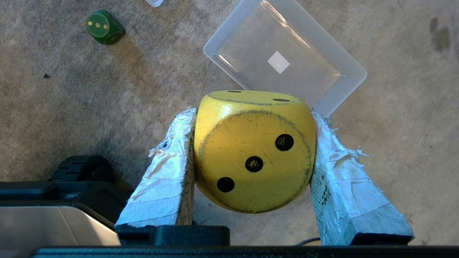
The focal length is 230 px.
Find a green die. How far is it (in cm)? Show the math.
Location: (105, 29)
Endpoints: (93, 37), (114, 18)
Size in the image = sqrt((114 - 93)^2 + (37 - 18)^2) = 28 px
Actual size: about 5.6 cm
Depth = focal length * actual size / size in the image = 230 * 5.6 / 28 = 46.0 cm
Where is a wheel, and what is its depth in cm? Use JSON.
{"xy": [81, 167], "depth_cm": 44.8}
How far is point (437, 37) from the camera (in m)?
0.482
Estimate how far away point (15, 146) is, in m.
0.547
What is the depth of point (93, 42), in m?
0.498
